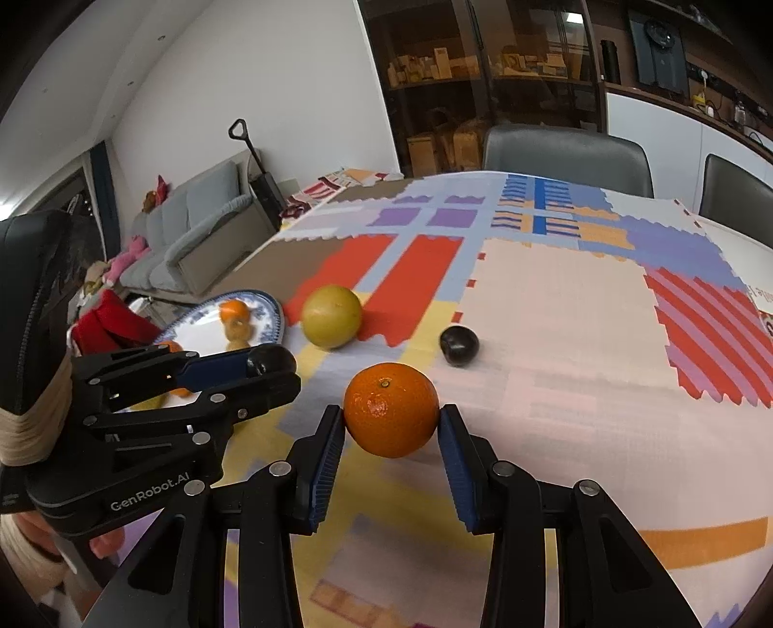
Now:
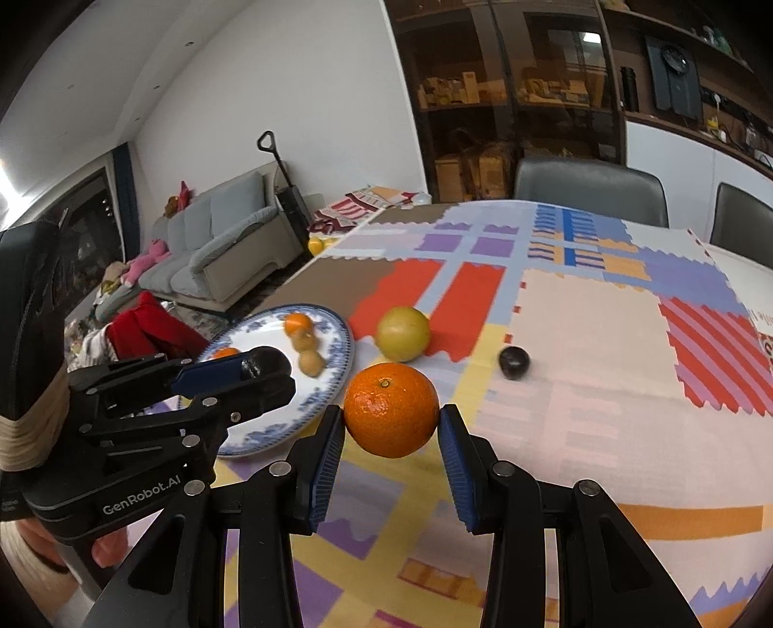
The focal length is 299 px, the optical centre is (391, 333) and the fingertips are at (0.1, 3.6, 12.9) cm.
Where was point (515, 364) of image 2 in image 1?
[457, 347]
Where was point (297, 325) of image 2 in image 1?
[230, 312]
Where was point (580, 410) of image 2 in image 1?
[544, 404]
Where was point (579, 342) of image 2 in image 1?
[546, 319]
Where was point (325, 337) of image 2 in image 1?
[259, 324]
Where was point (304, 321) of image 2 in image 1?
[238, 308]
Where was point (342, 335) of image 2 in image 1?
[274, 321]
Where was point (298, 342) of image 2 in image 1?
[230, 331]
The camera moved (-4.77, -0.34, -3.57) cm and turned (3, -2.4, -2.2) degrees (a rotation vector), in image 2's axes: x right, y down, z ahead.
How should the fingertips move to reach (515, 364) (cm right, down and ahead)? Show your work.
Same point in image 1: (457, 347)
Lens distortion: too large to triangulate
Depth ≈ 22.2 cm
Right of the camera ≈ 9.8 cm
Down from the camera ≈ 2.4 cm
Offset = (right, down, depth) - fingertips = (9.8, 2.4, 22.2) - (0.1, 3.6, 12.9) = (9.7, -1.2, 9.3) cm
Is that point where the fingertips would close? no
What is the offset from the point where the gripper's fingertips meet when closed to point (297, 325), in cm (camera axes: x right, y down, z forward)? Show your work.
Same point in image 1: (230, 312)
Lens distortion: too large to triangulate
Depth ≈ 31.7 cm
Right of the camera ≈ -10.3 cm
Down from the camera ≈ -0.9 cm
Offset = (right, down, depth) - fingertips = (-10.3, -0.9, 31.7) - (0.1, 3.6, 12.9) = (-10.4, -4.5, 18.8) cm
Is that point where the fingertips would close? no
